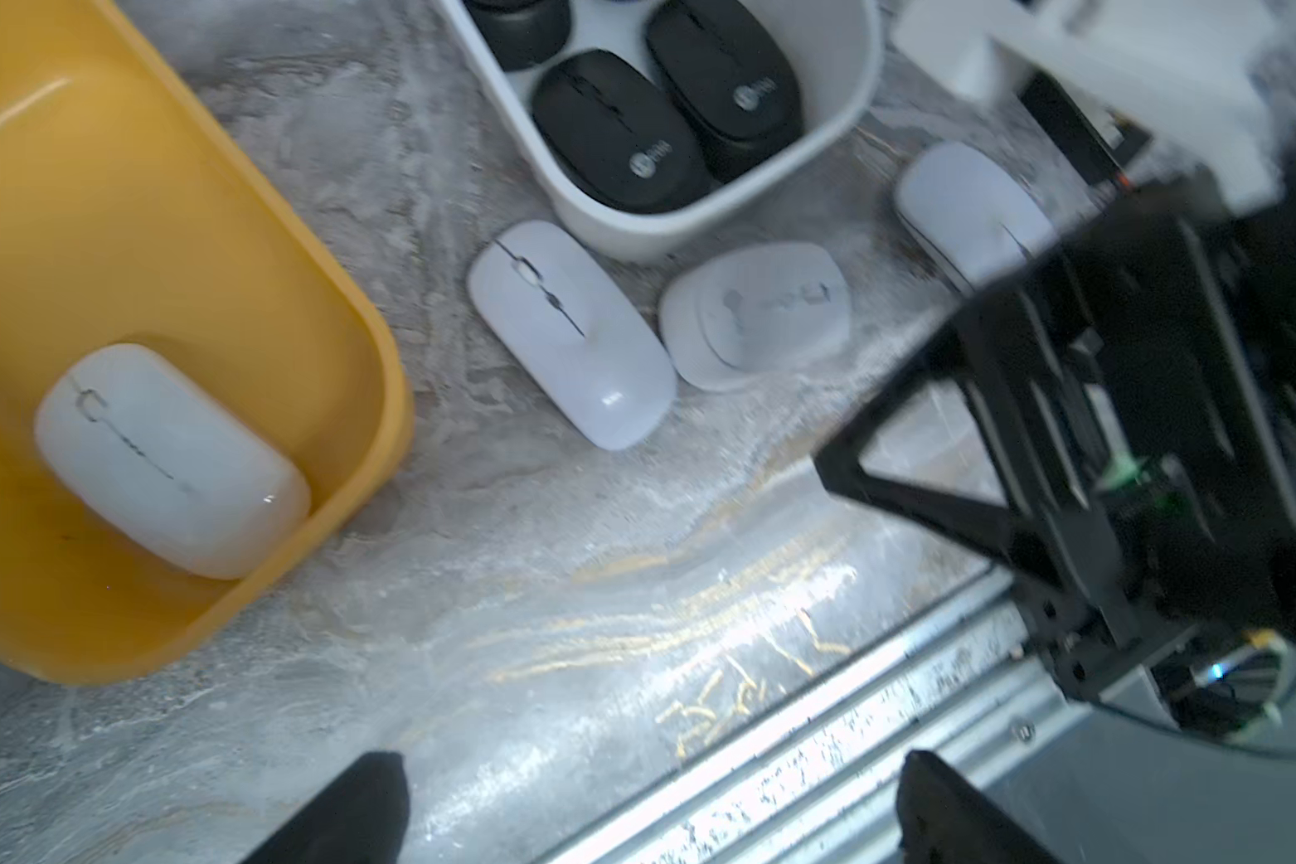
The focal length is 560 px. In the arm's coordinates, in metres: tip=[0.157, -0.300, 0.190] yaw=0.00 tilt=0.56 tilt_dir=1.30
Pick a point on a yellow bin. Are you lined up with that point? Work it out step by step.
Yellow bin: pixel (75, 222)
Where the gripper would land: (595, 612)
Error right in the picture ≈ -0.231 m
Error up in the picture ≈ 0.167 m
Picture right, in the arm's axes = (cos(yaw), sin(yaw)) = (cos(0.00), sin(0.00)) = (1.000, 0.000)
Picture up, in the arm's axes = (-sin(yaw), cos(yaw)) = (0.000, 1.000)
Move = error right · picture right + error up · picture up = -0.231 · (1.000, 0.000) + 0.167 · (0.000, 1.000) = (-0.231, 0.167) m
New position = tip + move = (0.157, -0.300) + (-0.231, 0.167) = (-0.074, -0.133) m
Length of the move = √((-0.231)² + 0.167²) = 0.285 m
Lined up (within 0.02 m)? 0.285 ≥ 0.02, so no
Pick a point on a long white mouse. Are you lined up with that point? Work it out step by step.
Long white mouse: pixel (965, 209)
Where the gripper would land: (595, 612)
Error right in the picture ≈ 0.193 m
Error up in the picture ≈ 0.193 m
Picture right, in the arm's axes = (cos(yaw), sin(yaw)) = (cos(0.00), sin(0.00)) = (1.000, 0.000)
Picture up, in the arm's axes = (-sin(yaw), cos(yaw)) = (0.000, 1.000)
Move = error right · picture right + error up · picture up = 0.193 · (1.000, 0.000) + 0.193 · (0.000, 1.000) = (0.193, 0.193) m
New position = tip + move = (0.157, -0.300) + (0.193, 0.193) = (0.350, -0.107) m
Length of the move = √(0.193² + 0.193²) = 0.273 m
Lined up (within 0.02 m)? 0.273 ≥ 0.02, so no
